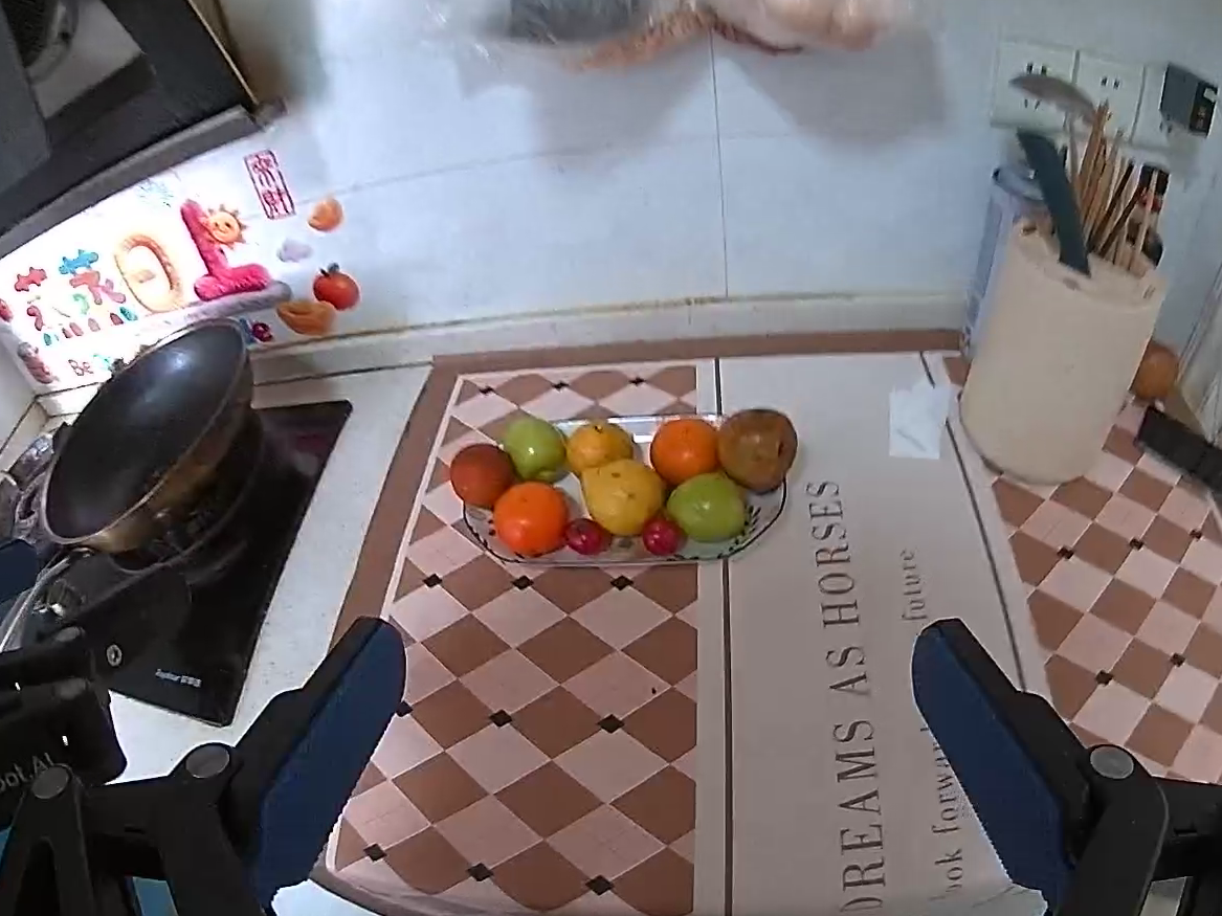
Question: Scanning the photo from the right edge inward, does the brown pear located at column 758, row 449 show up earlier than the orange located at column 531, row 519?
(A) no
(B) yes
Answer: (B) yes

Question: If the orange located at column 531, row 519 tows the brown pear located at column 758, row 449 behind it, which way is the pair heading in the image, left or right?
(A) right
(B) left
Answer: (B) left

